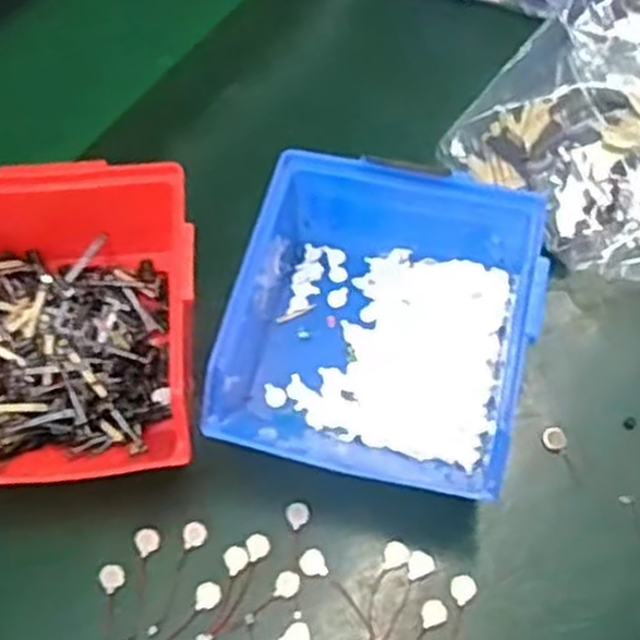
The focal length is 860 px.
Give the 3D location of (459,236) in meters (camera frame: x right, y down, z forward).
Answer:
(0.067, -0.040, 0.410)

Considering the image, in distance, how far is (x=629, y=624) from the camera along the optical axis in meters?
0.353

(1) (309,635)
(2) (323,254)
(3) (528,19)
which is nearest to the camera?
(1) (309,635)

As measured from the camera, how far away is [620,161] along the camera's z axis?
1.451 feet

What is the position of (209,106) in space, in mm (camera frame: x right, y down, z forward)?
(-64, -124, 491)

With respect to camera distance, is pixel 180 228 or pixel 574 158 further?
pixel 574 158

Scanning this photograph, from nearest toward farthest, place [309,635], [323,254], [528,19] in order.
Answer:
1. [309,635]
2. [323,254]
3. [528,19]

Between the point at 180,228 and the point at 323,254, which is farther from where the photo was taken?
the point at 323,254

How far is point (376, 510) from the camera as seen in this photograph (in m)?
0.375

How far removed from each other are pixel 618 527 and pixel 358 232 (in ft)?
0.587

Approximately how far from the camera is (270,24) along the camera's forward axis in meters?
0.513

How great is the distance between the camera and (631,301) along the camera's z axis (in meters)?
0.413

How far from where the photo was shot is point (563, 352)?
0.403 metres

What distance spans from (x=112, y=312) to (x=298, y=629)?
6.53 inches

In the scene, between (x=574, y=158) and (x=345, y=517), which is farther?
(x=574, y=158)

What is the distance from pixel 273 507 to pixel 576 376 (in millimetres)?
151

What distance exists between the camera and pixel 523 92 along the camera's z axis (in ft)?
1.494

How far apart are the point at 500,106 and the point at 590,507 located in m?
0.205

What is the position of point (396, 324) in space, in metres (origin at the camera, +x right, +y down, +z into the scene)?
(0.037, 0.002, 0.414)

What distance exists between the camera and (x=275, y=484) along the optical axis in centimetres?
37.8

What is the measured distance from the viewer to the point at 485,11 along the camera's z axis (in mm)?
525

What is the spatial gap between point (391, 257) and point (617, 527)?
0.161m

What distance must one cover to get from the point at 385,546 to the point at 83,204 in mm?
207
